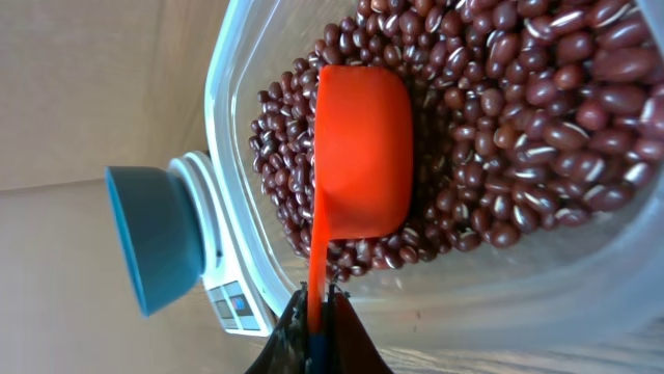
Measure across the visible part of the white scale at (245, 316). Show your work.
Physical span ≈ 20.6 cm
Edges: (180, 157), (253, 335)
Apparent span = sqrt((253 - 180)^2 + (335 - 157)^2) = 192 px
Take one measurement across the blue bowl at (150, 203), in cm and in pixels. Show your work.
Physical span ≈ 13.8 cm
Edges: (142, 167), (175, 299)
Apparent span = sqrt((175 - 142)^2 + (299 - 167)^2) = 136 px
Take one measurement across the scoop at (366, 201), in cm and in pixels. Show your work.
Physical span ≈ 3.0 cm
Edges: (314, 199), (409, 203)
Apparent span = sqrt((409 - 314)^2 + (203 - 199)^2) = 95 px
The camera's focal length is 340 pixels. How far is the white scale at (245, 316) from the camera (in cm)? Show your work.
Distance = focal length * physical span / apparent span = 340 * 20.6 / 192 = 36.5 cm
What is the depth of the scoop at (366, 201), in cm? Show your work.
Distance = focal length * physical span / apparent span = 340 * 3.0 / 95 = 10.7 cm
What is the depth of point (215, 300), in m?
0.429
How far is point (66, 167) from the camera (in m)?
0.828
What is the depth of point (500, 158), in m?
0.091
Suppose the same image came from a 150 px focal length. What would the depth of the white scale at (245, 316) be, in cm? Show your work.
Distance = focal length * physical span / apparent span = 150 * 20.6 / 192 = 16.1 cm
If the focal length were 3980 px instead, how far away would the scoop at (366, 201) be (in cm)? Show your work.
Distance = focal length * physical span / apparent span = 3980 * 3.0 / 95 = 125.7 cm
